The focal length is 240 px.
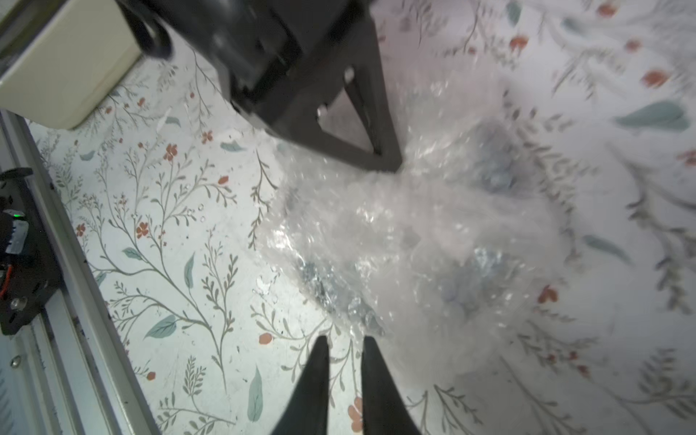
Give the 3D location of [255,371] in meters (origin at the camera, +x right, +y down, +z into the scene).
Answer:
(-0.063, 0.103, 0.170)

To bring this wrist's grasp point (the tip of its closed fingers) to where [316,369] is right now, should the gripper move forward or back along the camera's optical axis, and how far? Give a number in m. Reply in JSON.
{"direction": "back", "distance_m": 0.020}

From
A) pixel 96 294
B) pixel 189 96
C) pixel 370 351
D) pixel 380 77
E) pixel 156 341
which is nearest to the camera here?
pixel 370 351

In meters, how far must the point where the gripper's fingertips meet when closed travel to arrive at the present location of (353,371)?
0.071

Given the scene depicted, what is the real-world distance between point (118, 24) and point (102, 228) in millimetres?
225

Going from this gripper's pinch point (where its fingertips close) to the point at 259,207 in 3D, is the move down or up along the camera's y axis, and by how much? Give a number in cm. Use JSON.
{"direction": "up", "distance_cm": 5.5}

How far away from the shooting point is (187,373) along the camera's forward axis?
0.185 metres

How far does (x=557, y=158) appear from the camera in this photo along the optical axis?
0.493 feet

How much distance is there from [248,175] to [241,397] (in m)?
0.159

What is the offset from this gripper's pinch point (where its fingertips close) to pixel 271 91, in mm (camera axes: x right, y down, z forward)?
(-30, -95, 1)

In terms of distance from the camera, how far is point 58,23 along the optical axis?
25.3 centimetres

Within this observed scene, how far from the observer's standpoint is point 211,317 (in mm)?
191

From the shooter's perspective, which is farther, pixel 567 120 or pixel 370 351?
pixel 567 120

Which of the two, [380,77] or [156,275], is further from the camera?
[156,275]

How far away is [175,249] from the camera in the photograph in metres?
0.219

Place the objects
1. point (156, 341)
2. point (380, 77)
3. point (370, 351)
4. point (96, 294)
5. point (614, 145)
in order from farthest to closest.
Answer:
1. point (96, 294)
2. point (156, 341)
3. point (614, 145)
4. point (380, 77)
5. point (370, 351)

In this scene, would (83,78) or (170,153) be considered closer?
(170,153)

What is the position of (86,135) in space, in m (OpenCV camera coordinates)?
(-0.330, -0.093, 0.309)

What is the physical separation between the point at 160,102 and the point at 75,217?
15.3 cm

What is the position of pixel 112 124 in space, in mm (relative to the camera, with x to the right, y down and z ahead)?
(-286, -102, 299)

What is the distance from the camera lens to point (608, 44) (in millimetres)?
159

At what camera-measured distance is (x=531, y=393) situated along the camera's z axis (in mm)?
126

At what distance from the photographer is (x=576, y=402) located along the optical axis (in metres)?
0.120

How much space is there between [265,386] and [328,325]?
0.058m

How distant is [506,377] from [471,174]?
0.104m

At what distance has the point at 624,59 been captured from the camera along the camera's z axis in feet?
0.504

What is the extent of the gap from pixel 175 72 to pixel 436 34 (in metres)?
0.291
